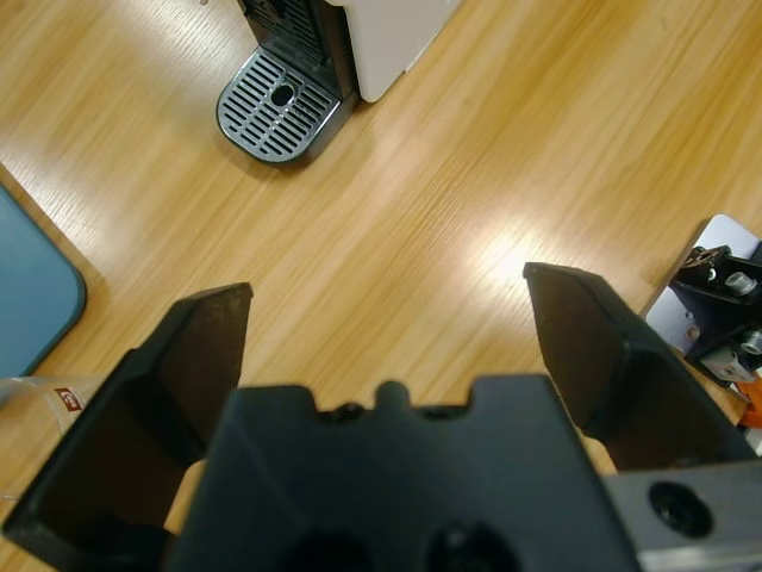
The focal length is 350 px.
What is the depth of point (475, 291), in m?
0.28
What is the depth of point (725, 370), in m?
0.24
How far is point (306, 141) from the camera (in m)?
0.27
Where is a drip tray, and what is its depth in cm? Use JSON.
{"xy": [276, 113], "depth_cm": 27.5}
